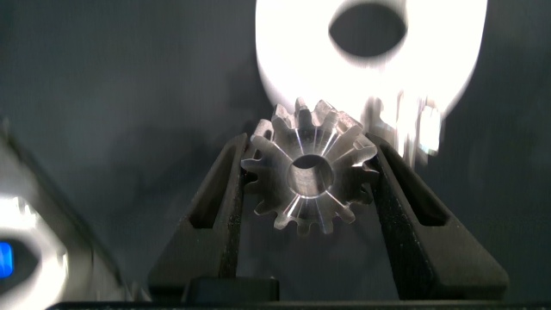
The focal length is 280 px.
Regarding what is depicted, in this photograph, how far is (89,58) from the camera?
0.632ft

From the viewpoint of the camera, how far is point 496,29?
0.17 metres

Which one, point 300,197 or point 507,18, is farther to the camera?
point 507,18

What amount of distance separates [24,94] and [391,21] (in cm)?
25.9

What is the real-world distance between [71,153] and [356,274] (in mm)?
235

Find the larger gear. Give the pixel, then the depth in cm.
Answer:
(310, 176), 10.7 cm

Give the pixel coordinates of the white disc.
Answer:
[370, 52]

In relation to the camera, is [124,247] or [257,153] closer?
[257,153]

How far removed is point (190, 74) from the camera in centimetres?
18.9

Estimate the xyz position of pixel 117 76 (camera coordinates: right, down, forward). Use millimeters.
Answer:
(-113, -55, 194)

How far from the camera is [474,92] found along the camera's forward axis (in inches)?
7.00

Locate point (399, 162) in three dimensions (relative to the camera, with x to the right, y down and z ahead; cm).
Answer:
(4.3, 0.3, 10.1)

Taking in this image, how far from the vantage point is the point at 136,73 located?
0.19m

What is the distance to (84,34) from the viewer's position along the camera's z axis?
0.19m

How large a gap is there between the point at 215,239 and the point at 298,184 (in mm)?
40

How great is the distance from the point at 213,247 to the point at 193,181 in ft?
0.48

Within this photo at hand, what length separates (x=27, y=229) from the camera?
0.22 m

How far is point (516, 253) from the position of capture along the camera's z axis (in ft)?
0.67

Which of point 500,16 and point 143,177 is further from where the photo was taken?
point 143,177
